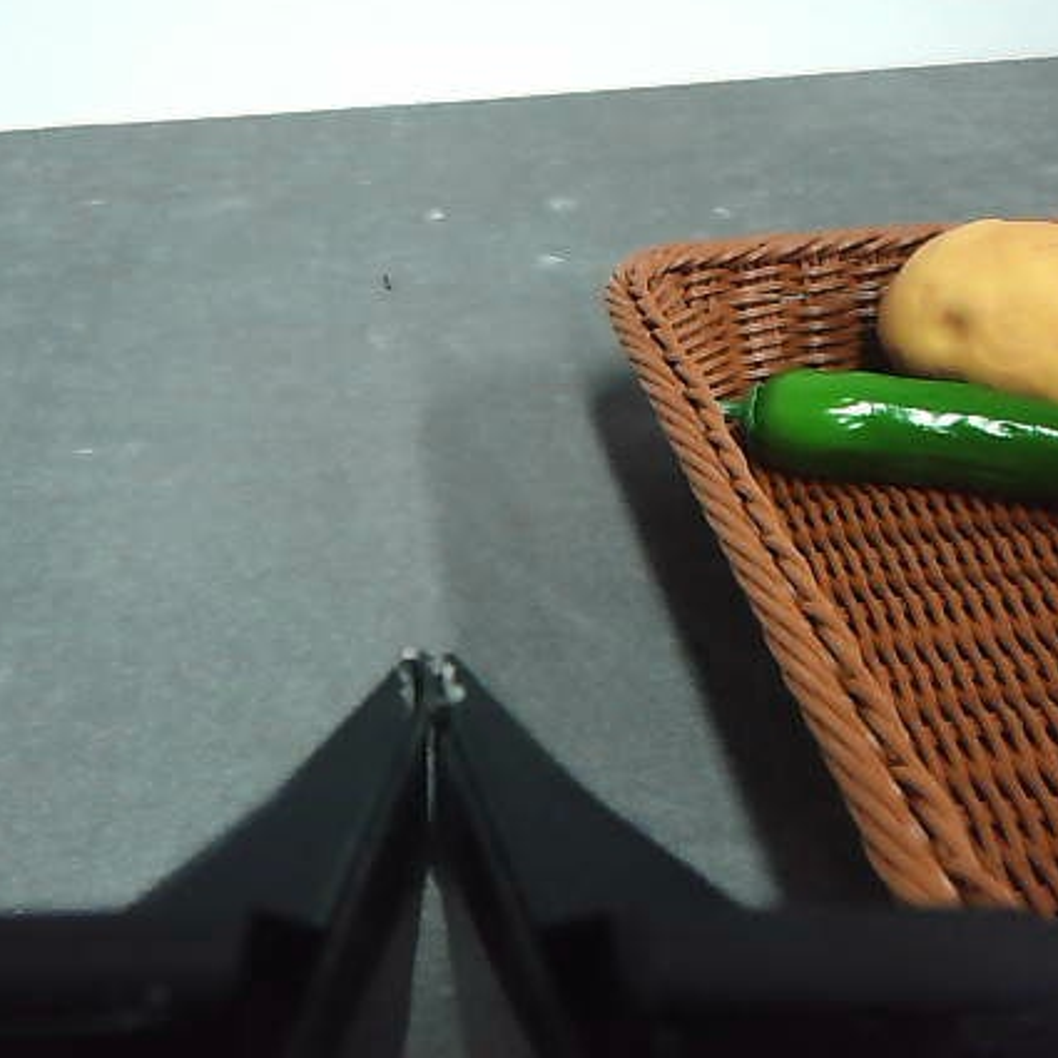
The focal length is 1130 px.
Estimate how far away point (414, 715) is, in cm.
11.2
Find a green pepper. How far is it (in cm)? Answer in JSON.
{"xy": [817, 424], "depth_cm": 33.0}
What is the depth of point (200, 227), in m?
0.573
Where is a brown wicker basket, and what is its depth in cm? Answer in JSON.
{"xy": [994, 660], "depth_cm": 27.3}
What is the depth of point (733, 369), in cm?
37.2
